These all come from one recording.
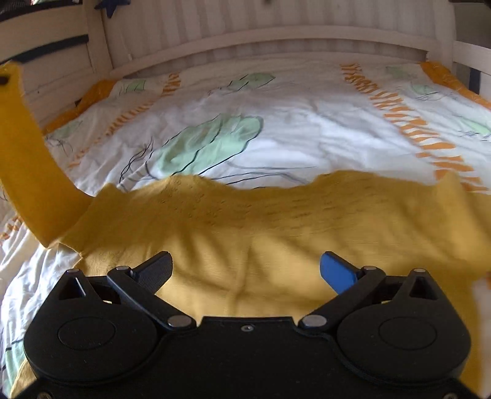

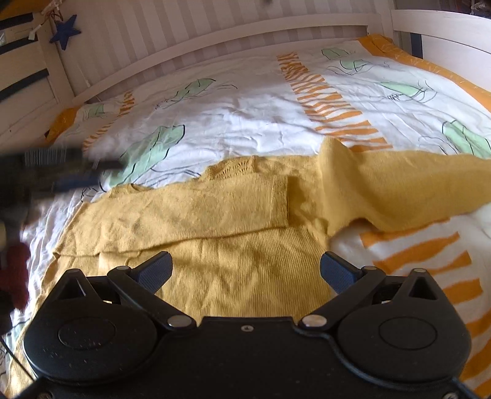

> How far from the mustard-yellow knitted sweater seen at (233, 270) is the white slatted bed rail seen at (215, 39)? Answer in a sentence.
A straight line from the white slatted bed rail seen at (215, 39) to the mustard-yellow knitted sweater seen at (233, 270) would be 112.9 centimetres long.
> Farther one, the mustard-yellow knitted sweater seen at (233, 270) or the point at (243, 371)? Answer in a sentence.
Between the mustard-yellow knitted sweater seen at (233, 270) and the point at (243, 371), the greater distance from the camera belongs to the mustard-yellow knitted sweater seen at (233, 270).
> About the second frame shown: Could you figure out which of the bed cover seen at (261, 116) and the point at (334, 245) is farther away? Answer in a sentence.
Between the bed cover seen at (261, 116) and the point at (334, 245), the object deeper in the scene is the bed cover seen at (261, 116).
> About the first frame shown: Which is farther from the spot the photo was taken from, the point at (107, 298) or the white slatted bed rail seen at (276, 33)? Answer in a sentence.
Between the white slatted bed rail seen at (276, 33) and the point at (107, 298), the one that lies farther from the camera is the white slatted bed rail seen at (276, 33).
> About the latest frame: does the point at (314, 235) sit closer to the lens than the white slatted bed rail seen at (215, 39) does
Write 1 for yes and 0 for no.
1
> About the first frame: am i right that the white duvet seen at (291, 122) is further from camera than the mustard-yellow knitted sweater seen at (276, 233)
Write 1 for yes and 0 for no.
1
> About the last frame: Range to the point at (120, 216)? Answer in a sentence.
Measured from the camera, the point at (120, 216) is 29.7 centimetres away.
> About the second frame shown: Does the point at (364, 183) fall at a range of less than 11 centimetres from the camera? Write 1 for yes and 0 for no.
0
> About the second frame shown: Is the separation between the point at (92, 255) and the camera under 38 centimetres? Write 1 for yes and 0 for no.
1
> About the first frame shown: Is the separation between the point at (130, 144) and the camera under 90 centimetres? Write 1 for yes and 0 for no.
1
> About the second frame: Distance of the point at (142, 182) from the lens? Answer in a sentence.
The point at (142, 182) lies at roughly 37.9 centimetres from the camera.
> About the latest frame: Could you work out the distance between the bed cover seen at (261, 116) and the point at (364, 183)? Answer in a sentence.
distance from the bed cover seen at (261, 116) to the point at (364, 183) is roughly 28.8 centimetres
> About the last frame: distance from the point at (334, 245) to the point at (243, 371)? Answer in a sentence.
The straight-line distance between the point at (334, 245) and the point at (243, 371) is 16.0 centimetres.
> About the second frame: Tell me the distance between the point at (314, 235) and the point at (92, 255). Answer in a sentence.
Measured point to point, the point at (314, 235) and the point at (92, 255) are 28.5 centimetres apart.
